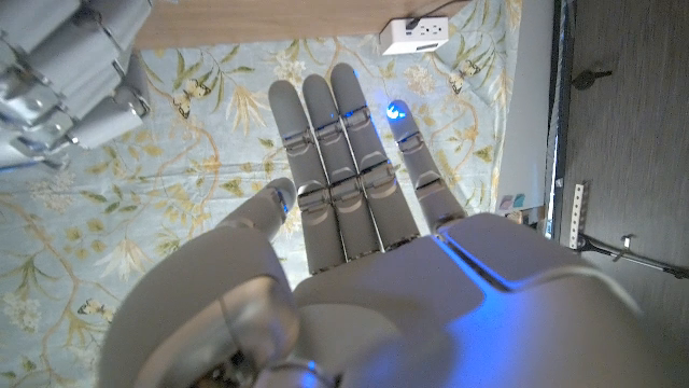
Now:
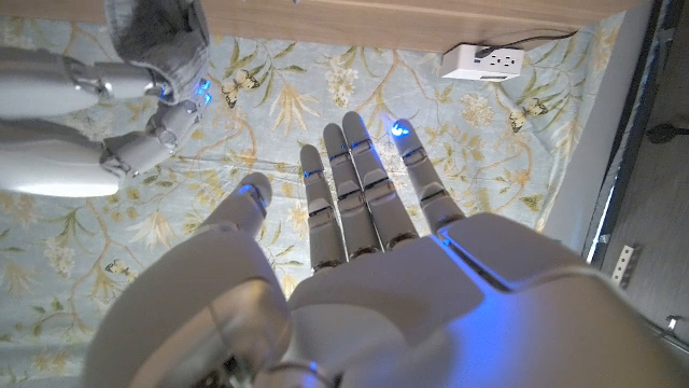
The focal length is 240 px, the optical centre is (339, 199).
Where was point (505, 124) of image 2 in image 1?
[447, 88]
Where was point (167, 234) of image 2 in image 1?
[140, 260]
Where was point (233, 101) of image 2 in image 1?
[186, 112]
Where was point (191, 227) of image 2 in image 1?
[165, 248]
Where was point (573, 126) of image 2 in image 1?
[503, 79]
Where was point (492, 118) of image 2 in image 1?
[435, 85]
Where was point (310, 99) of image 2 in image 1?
[263, 96]
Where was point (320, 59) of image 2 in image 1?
[266, 57]
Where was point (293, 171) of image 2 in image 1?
[260, 169]
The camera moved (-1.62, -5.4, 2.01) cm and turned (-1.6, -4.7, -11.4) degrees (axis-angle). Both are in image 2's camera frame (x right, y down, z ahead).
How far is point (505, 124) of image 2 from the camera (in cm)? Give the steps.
Match in image 1: (447, 88)
Lens distortion: small, but non-square pixels can throw off triangulation
Estimated depth ≈ 58.4 cm
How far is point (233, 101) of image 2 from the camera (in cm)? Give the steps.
Match in image 1: (186, 112)
Lens distortion: small, but non-square pixels can throw off triangulation
Estimated depth ≈ 53.7 cm
